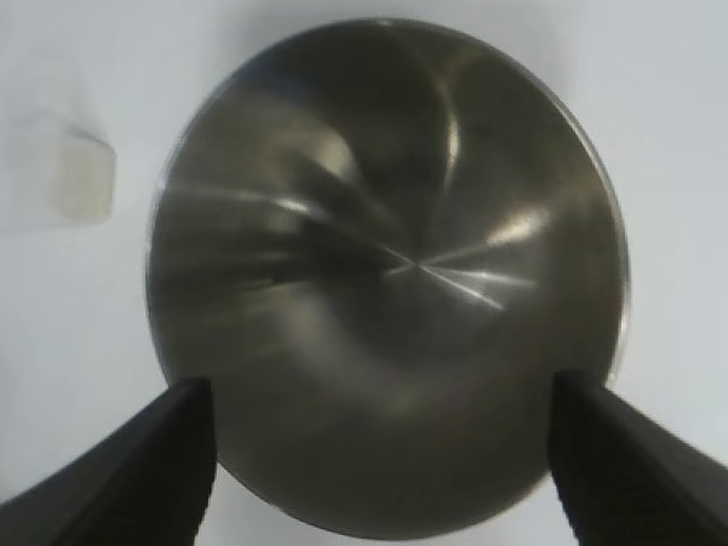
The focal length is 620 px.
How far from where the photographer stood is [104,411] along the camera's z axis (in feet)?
1.29

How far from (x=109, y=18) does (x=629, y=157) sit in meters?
0.31

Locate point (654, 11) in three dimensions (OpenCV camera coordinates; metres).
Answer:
(0.131, -0.118, 0.278)

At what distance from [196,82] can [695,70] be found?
26.0 centimetres

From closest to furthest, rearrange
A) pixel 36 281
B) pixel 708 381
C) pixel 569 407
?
pixel 569 407, pixel 708 381, pixel 36 281

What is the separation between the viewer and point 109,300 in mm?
389

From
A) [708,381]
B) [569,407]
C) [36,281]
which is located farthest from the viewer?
[36,281]

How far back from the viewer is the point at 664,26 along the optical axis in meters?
0.28

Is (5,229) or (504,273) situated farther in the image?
(5,229)

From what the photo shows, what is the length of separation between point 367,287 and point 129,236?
0.527ft

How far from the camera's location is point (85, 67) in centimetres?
39.1

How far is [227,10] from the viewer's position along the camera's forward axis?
355 millimetres

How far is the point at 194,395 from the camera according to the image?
110 millimetres

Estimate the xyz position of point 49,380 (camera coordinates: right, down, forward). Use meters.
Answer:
(-0.202, 0.069, 0.407)

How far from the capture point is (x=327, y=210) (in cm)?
32.1

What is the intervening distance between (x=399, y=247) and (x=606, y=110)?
0.12m

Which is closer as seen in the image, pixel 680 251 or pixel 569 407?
pixel 569 407

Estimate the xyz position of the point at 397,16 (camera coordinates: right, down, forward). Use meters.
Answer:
(0.018, -0.133, 0.320)

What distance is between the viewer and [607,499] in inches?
3.83

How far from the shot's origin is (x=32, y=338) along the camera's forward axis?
410mm

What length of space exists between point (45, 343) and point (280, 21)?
0.825 feet

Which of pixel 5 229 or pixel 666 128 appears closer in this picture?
pixel 666 128

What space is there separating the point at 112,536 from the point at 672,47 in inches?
11.48
